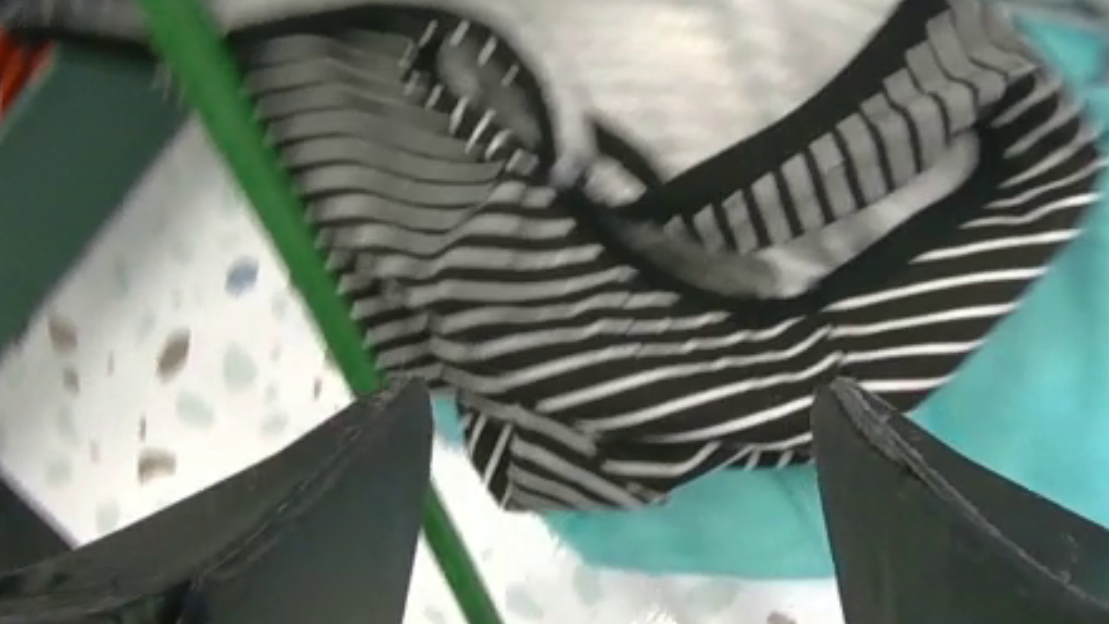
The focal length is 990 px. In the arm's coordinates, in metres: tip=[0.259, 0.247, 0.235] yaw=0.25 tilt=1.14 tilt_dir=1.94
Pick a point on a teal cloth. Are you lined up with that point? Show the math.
Teal cloth: at (1054, 406)
Going straight down, the gripper lands at: (744, 464)
Error right in the image ≈ 0.091 m
Error up in the image ≈ 0.020 m
Image right, in the arm's axes = (cos(yaw), sin(yaw)) = (cos(0.25), sin(0.25)) = (0.969, 0.247)
Image up, in the arm's axes = (-sin(yaw), cos(yaw)) = (-0.247, 0.969)
Move = error right × image right + error up × image up = 0.091 × (0.969, 0.247) + 0.020 × (-0.247, 0.969) = (0.083, 0.042) m
Goal = tip + move = (0.259, 0.247) + (0.083, 0.042) = (0.342, 0.289) m
Distance to move = √(0.083² + 0.042²) = 0.093 m
Lined up (within 0.02 m)? 0.093 ≥ 0.02, so no
